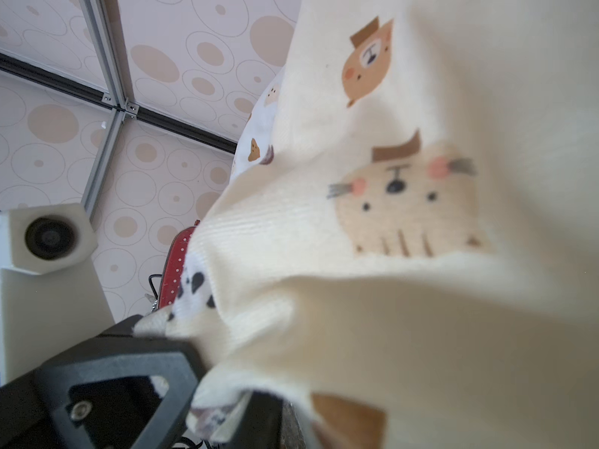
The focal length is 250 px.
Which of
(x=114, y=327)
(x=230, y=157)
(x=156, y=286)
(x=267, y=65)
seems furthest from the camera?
(x=230, y=157)

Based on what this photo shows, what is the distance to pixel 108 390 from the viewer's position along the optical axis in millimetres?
111

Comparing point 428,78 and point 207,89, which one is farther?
point 207,89

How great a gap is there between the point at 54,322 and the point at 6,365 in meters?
0.020

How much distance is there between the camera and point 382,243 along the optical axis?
2.28 inches

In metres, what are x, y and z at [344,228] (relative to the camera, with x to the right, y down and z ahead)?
(0.011, 0.001, 0.063)

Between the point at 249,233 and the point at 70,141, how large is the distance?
2.913 ft

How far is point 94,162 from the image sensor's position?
0.689 metres

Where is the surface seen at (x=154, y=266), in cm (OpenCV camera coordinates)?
(-43.2, 11.7, 74.7)

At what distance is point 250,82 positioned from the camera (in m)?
0.619

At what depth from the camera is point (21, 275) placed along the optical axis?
0.117 meters

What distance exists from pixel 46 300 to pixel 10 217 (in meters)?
0.039

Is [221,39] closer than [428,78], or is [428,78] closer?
[428,78]

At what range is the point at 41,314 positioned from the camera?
120 millimetres

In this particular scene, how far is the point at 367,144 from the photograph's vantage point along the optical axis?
7.0cm

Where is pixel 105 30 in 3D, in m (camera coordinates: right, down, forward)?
(-0.387, -0.360, 0.497)

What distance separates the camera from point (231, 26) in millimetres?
489

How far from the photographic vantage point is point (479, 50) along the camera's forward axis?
62 mm

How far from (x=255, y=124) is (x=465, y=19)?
362 millimetres

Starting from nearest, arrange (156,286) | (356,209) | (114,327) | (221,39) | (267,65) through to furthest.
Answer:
(356,209), (114,327), (221,39), (267,65), (156,286)

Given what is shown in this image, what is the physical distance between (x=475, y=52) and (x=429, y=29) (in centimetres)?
1.6

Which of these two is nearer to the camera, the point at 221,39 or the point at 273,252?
the point at 273,252

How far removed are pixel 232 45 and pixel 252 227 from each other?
0.581m
